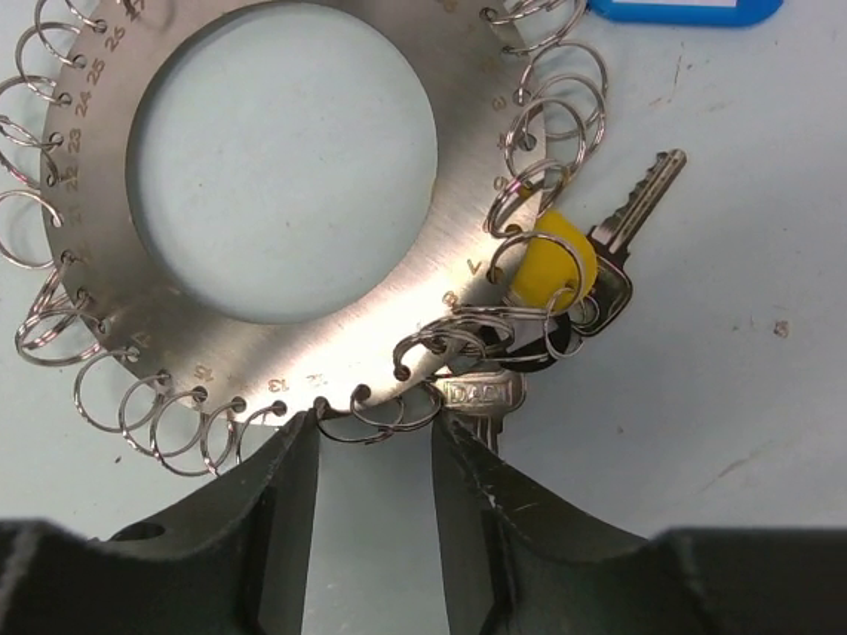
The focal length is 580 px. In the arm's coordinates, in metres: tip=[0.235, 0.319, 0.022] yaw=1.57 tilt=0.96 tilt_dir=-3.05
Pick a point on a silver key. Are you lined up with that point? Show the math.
Silver key: at (614, 233)
Going straight down, the gripper lands at: (376, 425)
Error right in the image ≈ 0.061 m
Error up in the image ≈ 0.048 m
Image right, in the arm's axes = (cos(yaw), sin(yaw)) = (cos(1.57), sin(1.57)) = (0.001, 1.000)
Image up, in the arm's axes = (-sin(yaw), cos(yaw)) = (-1.000, 0.001)
Move = error right × image right + error up × image up = 0.061 × (0.001, 1.000) + 0.048 × (-1.000, 0.001) = (-0.048, 0.061) m
Goal = tip + move = (0.235, 0.319) + (-0.048, 0.061) = (0.187, 0.380) m
Length of the move = √((-0.048)² + 0.061²) = 0.078 m
Lined up (within 0.02 m)? 0.078 ≥ 0.02, so no
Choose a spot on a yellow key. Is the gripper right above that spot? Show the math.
Yellow key: at (548, 267)
Going straight down, the gripper lands at: (376, 425)
Error right in the image ≈ 0.043 m
Error up in the image ≈ 0.039 m
Image right, in the arm's axes = (cos(yaw), sin(yaw)) = (cos(1.57), sin(1.57)) = (0.001, 1.000)
Image up, in the arm's axes = (-sin(yaw), cos(yaw)) = (-1.000, 0.001)
Move = error right × image right + error up × image up = 0.043 × (0.001, 1.000) + 0.039 × (-1.000, 0.001) = (-0.039, 0.043) m
Goal = tip + move = (0.235, 0.319) + (-0.039, 0.043) = (0.196, 0.362) m
Length of the move = √((-0.039)² + 0.043²) = 0.058 m
Lined up (within 0.02 m)? 0.058 ≥ 0.02, so no
